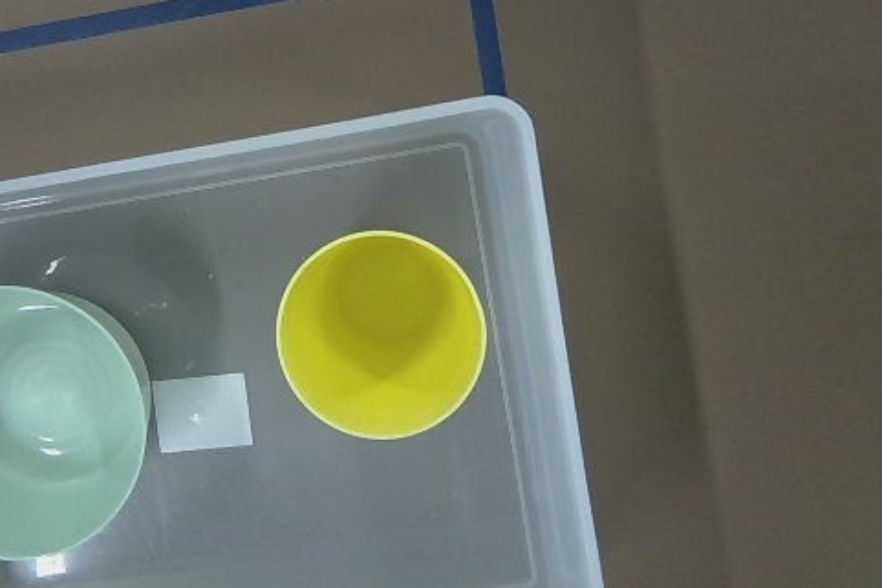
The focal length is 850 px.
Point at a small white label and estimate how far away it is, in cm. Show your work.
Position in the image: (202, 413)
Edge pixels: (199, 378), (205, 448)
Span in the image = sqrt((205 - 199)^2 + (448 - 378)^2) = 70 px
Actual span: about 3.3 cm
Distance = focal length * actual span / span in the image = 850 * 3.3 / 70 = 40.1 cm
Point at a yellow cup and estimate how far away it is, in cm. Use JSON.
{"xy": [381, 317], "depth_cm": 38.9}
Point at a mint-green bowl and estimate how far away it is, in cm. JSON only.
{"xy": [15, 391], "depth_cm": 40.7}
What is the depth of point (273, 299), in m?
0.396
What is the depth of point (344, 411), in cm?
32.7
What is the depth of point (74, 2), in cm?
39.6
